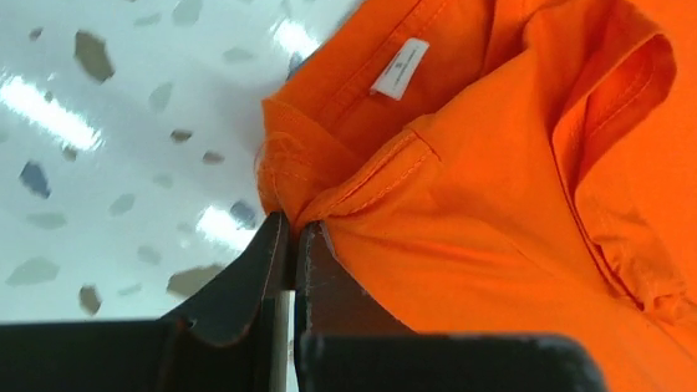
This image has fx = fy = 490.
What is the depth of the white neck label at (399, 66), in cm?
22.1
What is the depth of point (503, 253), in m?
0.22
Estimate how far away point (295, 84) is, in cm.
20.6
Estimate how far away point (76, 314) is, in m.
0.21
